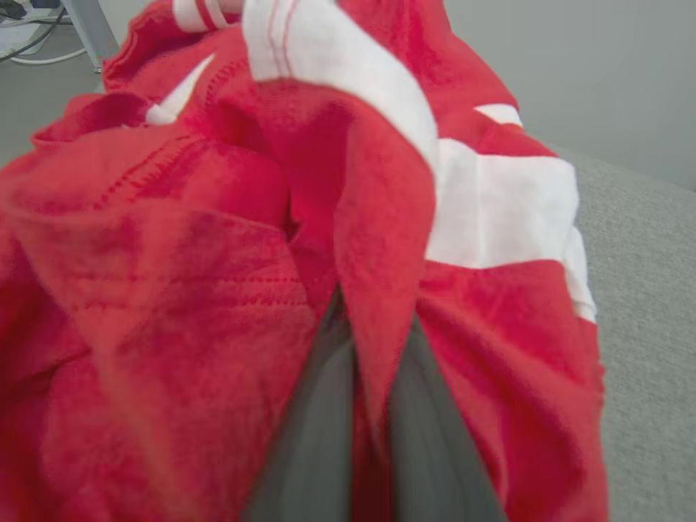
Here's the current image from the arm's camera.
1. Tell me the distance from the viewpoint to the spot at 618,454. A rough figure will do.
0.11 m.
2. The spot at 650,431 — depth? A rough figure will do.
0.12 m.
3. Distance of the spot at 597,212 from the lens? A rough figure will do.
0.17 m.
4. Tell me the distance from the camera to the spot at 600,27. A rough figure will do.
0.34 m.
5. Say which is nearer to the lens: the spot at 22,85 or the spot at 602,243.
The spot at 602,243.
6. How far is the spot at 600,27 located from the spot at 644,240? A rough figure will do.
0.31 m.
